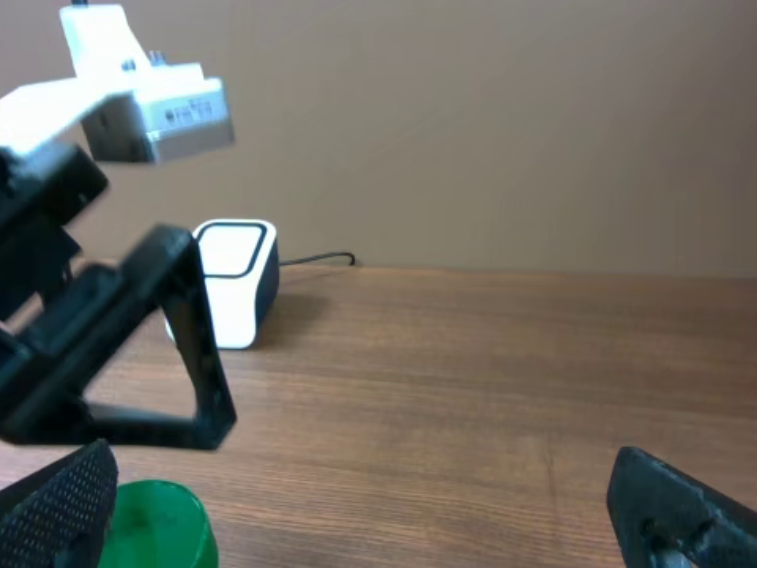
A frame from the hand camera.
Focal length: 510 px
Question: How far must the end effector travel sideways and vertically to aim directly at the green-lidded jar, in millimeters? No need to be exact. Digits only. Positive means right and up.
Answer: [-83, -106]

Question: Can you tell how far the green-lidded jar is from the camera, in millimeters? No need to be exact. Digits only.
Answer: 205

